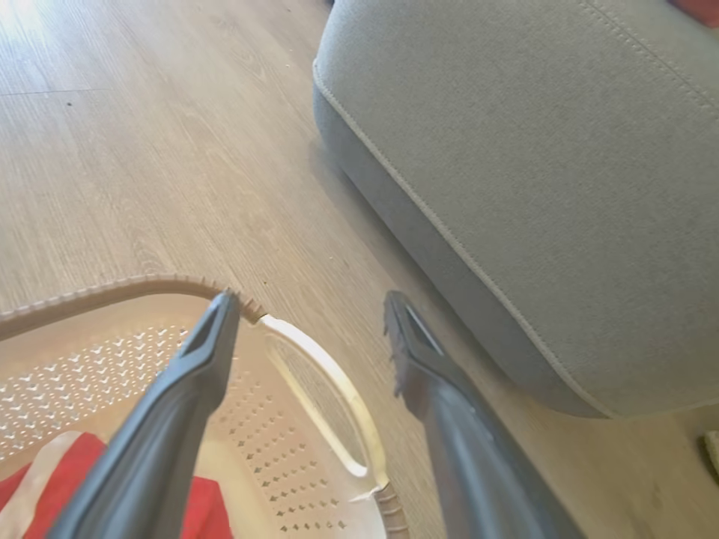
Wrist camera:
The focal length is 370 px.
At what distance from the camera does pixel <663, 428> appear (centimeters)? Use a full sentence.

The depth of pixel <663, 428> is 63 cm.

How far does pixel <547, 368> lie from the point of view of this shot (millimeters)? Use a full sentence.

Pixel <547, 368> sits 392 mm from the camera.

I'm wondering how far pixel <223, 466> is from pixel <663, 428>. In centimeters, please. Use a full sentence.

A straight line from pixel <663, 428> to pixel <223, 466> would be 70 cm long.

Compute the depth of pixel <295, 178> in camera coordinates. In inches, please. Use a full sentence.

Looking through the camera, pixel <295, 178> is about 21 in away.

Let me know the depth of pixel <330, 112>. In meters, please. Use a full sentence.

The depth of pixel <330, 112> is 0.47 m.

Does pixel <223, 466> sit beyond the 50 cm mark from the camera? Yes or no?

No

